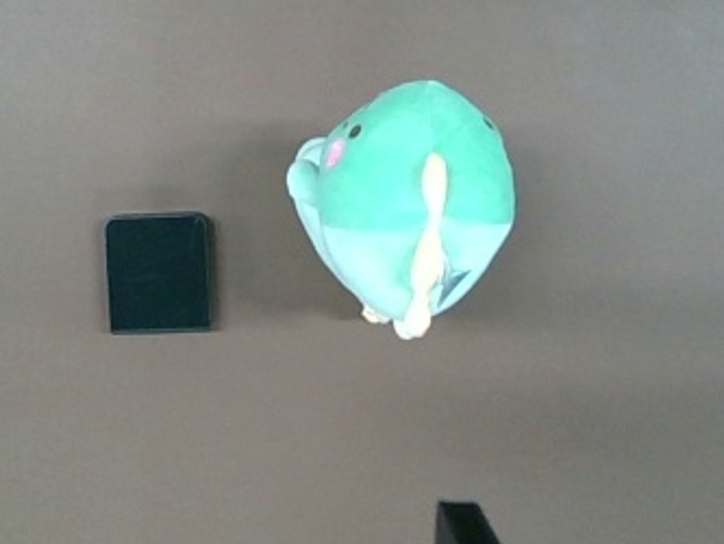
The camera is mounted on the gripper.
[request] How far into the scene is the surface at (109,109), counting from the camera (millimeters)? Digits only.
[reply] 565
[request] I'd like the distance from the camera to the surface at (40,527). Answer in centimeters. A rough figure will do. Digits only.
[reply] 61
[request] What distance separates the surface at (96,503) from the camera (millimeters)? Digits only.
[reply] 613
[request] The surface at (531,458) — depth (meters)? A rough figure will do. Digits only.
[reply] 0.64
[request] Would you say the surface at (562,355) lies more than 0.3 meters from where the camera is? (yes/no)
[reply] yes
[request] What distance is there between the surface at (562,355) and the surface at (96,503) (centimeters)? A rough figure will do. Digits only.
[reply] 35
